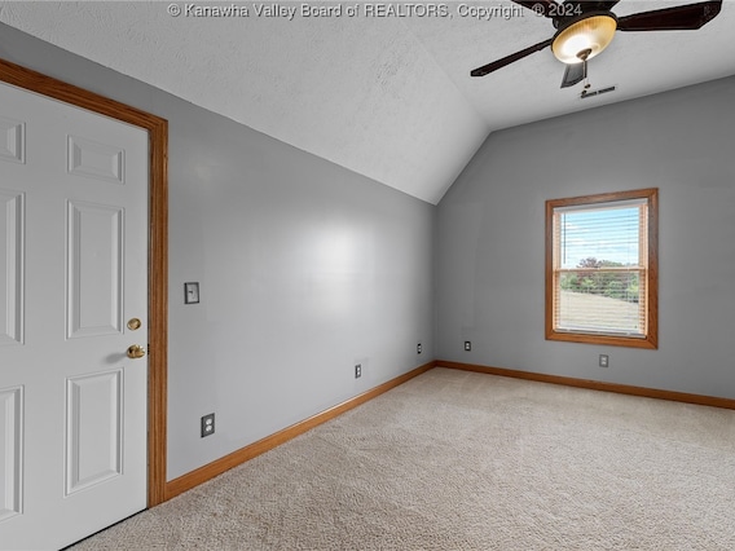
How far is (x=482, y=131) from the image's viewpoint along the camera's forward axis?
178 inches

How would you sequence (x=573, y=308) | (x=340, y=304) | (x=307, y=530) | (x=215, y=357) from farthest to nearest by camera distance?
1. (x=573, y=308)
2. (x=340, y=304)
3. (x=215, y=357)
4. (x=307, y=530)

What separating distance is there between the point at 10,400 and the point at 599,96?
5.15m

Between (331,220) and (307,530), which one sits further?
(331,220)

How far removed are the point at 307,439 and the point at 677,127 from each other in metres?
4.66

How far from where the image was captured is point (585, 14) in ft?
5.72

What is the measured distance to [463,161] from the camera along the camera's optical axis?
187 inches

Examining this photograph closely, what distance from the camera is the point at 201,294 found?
2279 millimetres

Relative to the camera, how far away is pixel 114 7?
171 cm

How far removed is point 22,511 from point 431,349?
418 centimetres

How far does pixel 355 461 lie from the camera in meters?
2.50

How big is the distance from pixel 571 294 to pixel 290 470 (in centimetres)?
359

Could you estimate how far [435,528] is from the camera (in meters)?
1.82

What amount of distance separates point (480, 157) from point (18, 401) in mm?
4839

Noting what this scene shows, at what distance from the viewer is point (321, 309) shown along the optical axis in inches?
126

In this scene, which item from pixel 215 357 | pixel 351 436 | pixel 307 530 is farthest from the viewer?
pixel 351 436

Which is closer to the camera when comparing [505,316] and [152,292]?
[152,292]

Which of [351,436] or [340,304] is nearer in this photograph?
[351,436]

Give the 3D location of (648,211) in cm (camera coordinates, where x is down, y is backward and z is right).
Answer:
(-68, -376, 297)

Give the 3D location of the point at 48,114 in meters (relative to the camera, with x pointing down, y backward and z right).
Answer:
(-0.73, -1.68, -1.45)

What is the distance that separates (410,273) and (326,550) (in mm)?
3232

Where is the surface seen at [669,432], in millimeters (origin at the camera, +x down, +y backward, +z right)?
(1283, -2905, 2470)

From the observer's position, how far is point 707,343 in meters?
3.49
